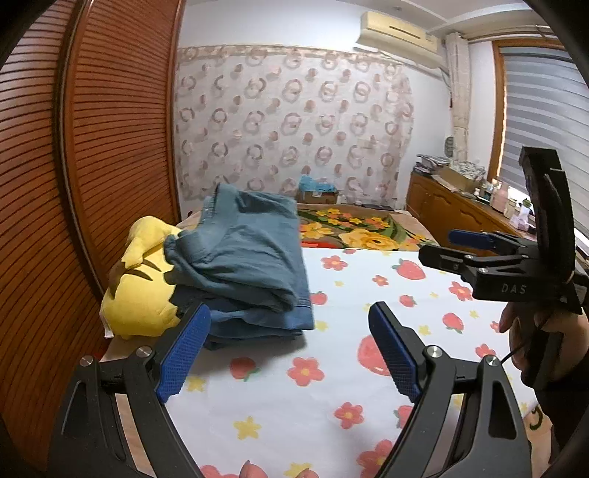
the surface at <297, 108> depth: 163.6 centimeters
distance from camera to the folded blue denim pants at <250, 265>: 22.1 centimeters
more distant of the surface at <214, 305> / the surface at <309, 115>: the surface at <309, 115>
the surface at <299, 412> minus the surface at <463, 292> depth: -16.8 centimeters
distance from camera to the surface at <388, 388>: 21.2 centimeters
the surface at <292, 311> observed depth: 24.6 centimeters
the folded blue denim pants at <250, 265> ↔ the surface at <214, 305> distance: 5.5 centimeters
